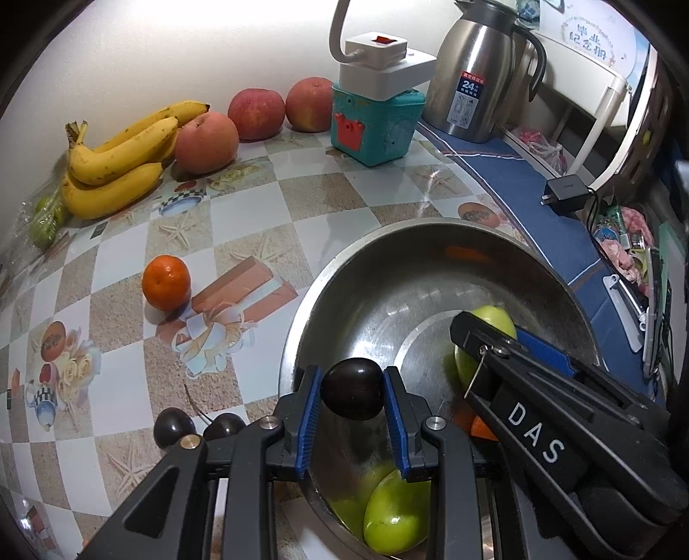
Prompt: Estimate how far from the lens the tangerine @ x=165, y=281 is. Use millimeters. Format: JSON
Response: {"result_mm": 138}

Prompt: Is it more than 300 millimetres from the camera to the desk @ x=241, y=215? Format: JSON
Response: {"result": false}

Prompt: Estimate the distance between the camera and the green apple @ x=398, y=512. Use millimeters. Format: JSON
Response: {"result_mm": 83}

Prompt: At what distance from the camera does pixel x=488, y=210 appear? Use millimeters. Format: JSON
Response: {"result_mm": 245}

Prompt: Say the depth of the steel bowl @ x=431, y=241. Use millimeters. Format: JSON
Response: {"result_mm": 179}

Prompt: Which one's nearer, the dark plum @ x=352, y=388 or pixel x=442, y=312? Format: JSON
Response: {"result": "dark plum @ x=352, y=388"}

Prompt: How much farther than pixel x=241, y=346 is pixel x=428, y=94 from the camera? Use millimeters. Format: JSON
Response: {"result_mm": 175}

